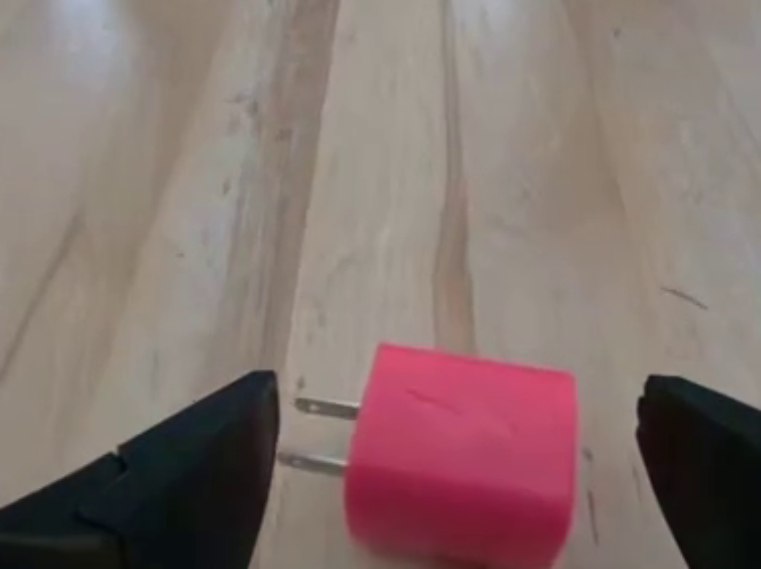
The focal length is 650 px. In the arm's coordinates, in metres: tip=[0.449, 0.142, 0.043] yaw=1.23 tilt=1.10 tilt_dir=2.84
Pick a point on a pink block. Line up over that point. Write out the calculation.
Pink block: at (462, 455)
Where the gripper would land: (454, 397)
Error right in the image ~ 0.000 m
Error up in the image ~ -0.009 m
Image right, in the arm's axes = (cos(yaw), sin(yaw)) = (cos(1.23), sin(1.23)) = (0.334, 0.942)
Image up, in the arm's axes = (-sin(yaw), cos(yaw)) = (-0.942, 0.334)
Move = error right * image right + error up * image up = 0.000 * (0.334, 0.942) + (-0.009) * (-0.942, 0.334) = (0.008, -0.003) m
New position = tip + move = (0.449, 0.142) + (0.008, -0.003) = (0.457, 0.139) m
Length of the move = sqrt(0.008**2 + (-0.003)**2) = 0.009 m
Lined up already (within 0.02 m)? 0.009 < 0.02, so yes
